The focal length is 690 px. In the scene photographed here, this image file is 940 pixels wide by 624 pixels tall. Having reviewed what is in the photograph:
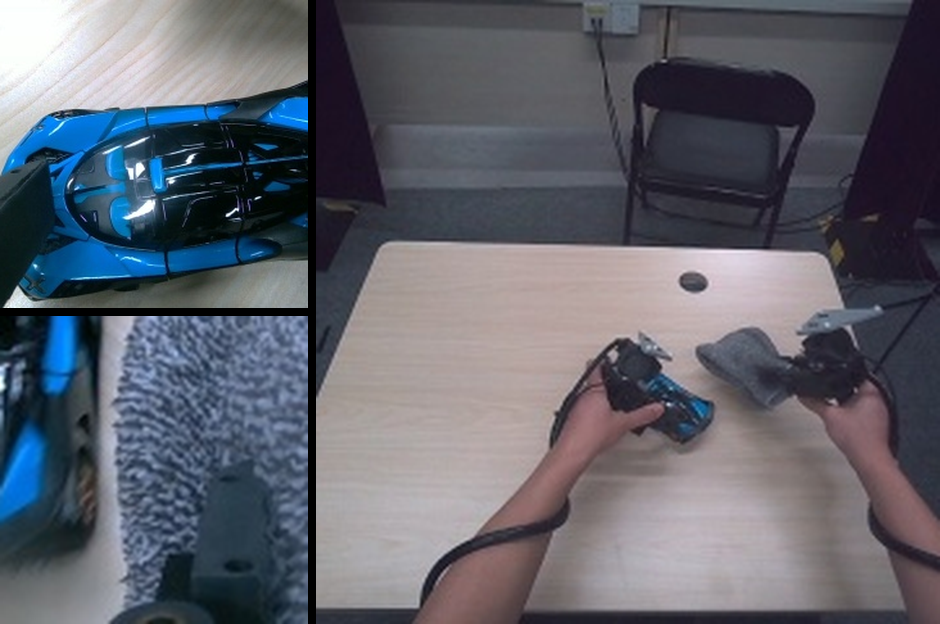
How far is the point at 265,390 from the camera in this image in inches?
5.11

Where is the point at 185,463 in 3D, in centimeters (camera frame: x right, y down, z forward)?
(0.7, -0.1, 13.2)

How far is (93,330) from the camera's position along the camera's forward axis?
231 mm

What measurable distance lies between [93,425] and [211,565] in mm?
139

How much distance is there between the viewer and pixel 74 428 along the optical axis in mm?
197

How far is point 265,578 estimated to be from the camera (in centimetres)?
7.7

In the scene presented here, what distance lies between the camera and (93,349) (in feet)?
0.74

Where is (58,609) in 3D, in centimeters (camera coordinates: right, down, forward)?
(-2.5, 3.9, 19.8)

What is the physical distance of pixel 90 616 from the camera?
195 millimetres

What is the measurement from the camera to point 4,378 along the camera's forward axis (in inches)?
8.12

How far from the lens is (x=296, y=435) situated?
0.384 ft

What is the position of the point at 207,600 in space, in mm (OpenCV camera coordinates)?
(6, 14, 74)

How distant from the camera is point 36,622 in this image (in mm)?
198
